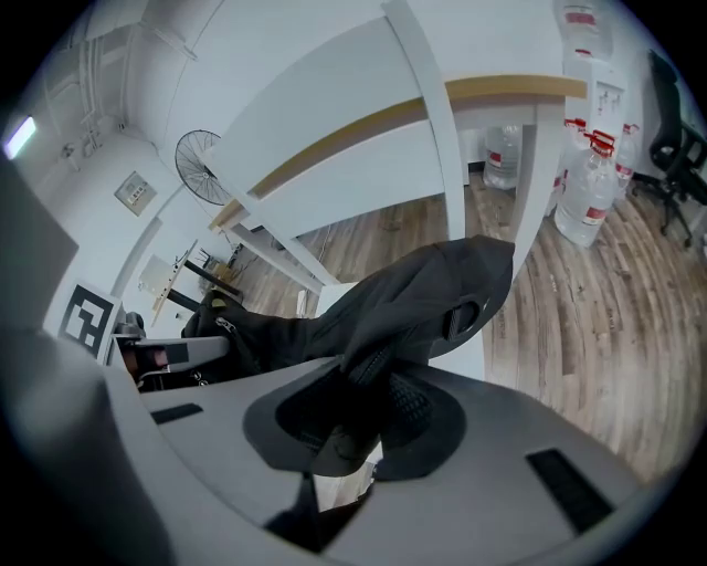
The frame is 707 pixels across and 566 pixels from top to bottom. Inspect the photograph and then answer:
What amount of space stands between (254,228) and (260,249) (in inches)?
97.47

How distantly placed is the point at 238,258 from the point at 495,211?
3326 millimetres

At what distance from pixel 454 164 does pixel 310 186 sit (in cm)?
20.9

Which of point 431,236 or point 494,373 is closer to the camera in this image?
point 494,373

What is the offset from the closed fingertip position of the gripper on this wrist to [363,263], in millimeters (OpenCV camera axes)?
(62, -143, 983)

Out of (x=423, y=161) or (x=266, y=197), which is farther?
(x=266, y=197)

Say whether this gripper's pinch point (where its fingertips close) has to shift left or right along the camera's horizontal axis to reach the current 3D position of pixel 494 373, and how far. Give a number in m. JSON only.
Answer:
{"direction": "right", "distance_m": 0.539}

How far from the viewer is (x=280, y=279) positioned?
1492 millimetres

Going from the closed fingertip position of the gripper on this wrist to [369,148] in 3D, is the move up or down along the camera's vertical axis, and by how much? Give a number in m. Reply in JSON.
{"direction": "up", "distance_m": 0.218}

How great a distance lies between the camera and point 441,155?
16.8cm

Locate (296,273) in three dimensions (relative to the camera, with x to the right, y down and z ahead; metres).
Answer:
(-0.309, -0.019, 0.847)

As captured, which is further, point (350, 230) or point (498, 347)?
point (350, 230)

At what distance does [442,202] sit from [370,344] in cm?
123.5

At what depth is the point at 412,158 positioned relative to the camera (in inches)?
7.21

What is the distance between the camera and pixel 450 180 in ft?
0.630

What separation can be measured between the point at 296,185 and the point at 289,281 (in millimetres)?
1260

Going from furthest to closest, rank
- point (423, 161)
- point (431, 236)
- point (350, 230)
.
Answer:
point (350, 230) → point (431, 236) → point (423, 161)

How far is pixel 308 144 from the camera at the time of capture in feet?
0.595

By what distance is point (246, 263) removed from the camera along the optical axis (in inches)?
84.54

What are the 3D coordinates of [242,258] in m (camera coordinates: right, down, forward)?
(-1.816, -0.307, 2.376)

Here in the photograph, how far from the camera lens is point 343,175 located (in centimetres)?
21.9

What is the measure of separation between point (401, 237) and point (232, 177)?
972 mm

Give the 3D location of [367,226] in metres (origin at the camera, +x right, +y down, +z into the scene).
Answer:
(0.091, -0.401, 1.272)

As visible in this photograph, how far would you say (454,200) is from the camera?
21.5 centimetres

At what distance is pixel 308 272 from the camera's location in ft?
4.329

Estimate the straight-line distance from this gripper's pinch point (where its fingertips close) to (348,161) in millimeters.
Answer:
231

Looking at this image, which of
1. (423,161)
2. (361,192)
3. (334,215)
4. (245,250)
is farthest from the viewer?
(245,250)
